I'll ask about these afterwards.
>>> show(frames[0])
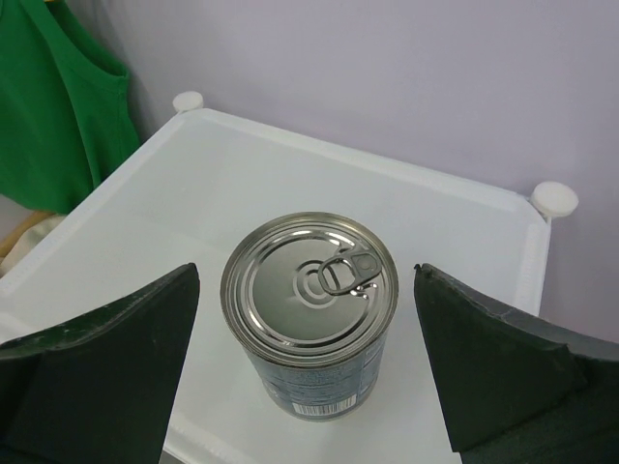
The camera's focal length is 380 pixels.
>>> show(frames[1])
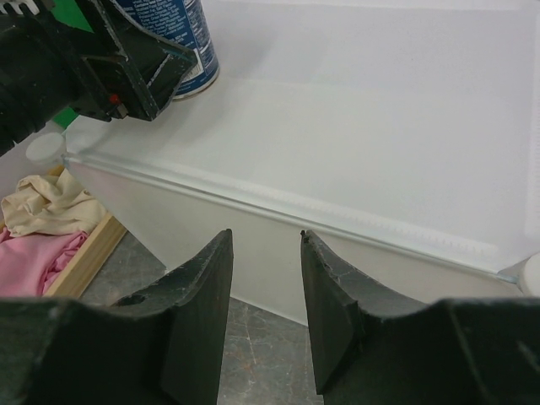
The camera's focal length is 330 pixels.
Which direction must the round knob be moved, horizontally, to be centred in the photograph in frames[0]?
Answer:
left
